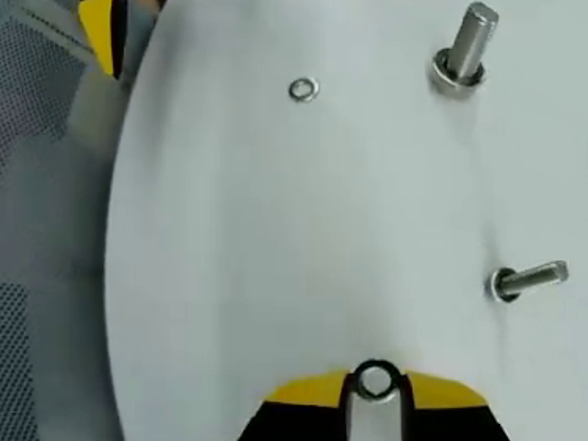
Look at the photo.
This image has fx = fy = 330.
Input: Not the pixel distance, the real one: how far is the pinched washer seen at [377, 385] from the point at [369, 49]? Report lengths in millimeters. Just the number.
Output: 210
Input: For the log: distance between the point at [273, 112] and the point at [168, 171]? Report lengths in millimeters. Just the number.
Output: 77
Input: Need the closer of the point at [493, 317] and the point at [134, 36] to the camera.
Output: point at [493, 317]
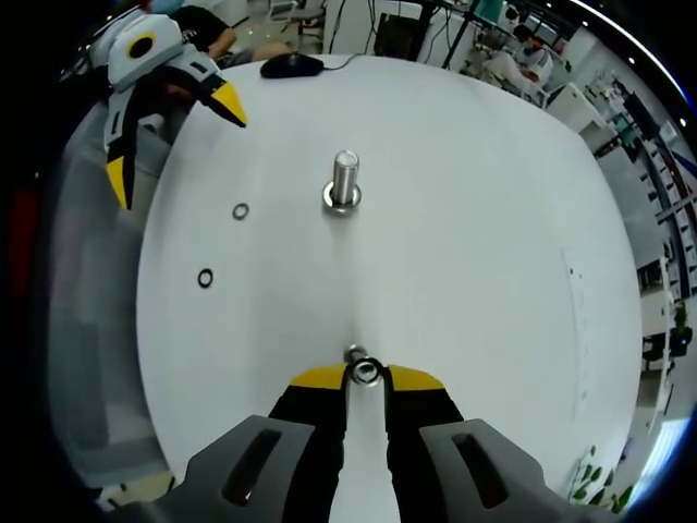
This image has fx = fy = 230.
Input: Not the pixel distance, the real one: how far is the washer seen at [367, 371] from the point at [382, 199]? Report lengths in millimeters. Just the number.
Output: 164
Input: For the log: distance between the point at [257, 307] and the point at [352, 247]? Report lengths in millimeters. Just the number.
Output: 100
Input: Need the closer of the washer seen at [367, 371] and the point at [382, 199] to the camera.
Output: washer seen at [367, 371]
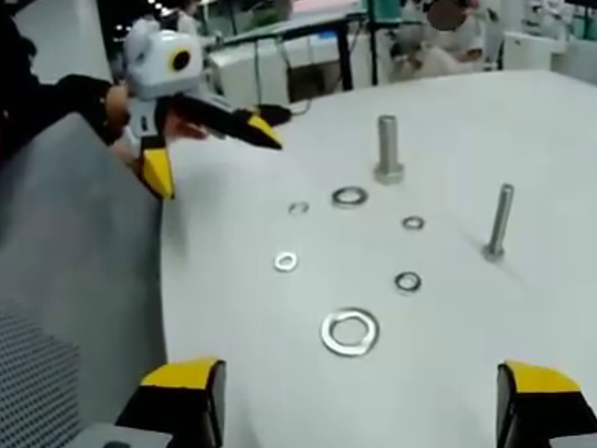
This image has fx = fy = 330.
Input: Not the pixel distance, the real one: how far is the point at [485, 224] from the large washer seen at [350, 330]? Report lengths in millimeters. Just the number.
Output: 150
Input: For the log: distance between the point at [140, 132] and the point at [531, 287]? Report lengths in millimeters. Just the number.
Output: 343
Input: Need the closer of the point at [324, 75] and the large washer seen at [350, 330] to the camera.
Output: large washer seen at [350, 330]
